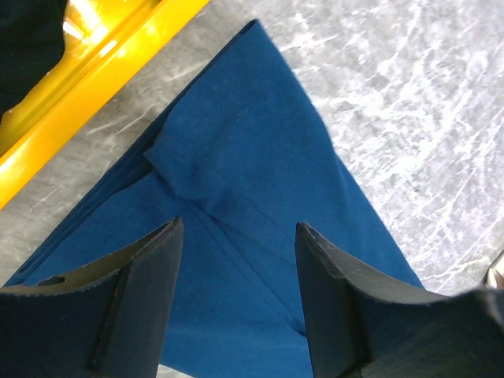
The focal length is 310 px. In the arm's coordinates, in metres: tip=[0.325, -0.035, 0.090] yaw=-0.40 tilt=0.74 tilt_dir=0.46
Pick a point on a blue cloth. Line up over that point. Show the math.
Blue cloth: pixel (237, 159)
Spot straight below the gripper: (193, 189)
Gap right in the picture ≈ 0.036 m
Gap up in the picture ≈ 0.014 m
Picture right, in the arm's axes = (cos(yaw), sin(yaw)) = (cos(-0.40), sin(-0.40)) = (0.921, -0.389)
Picture up, in the arm's axes = (-sin(yaw), cos(yaw)) = (0.389, 0.921)
Move = gap right × picture right + gap up × picture up = 0.036 × (0.921, -0.389) + 0.014 × (0.389, 0.921) = (0.039, -0.001) m
Target = tip + move = (0.325, -0.035) + (0.039, -0.001) = (0.364, -0.036) m
Length of the move = √(0.039² + (-0.001)²) = 0.039 m
Lined up before the move (within 0.02 m)? 0.039 ≥ 0.02, so no
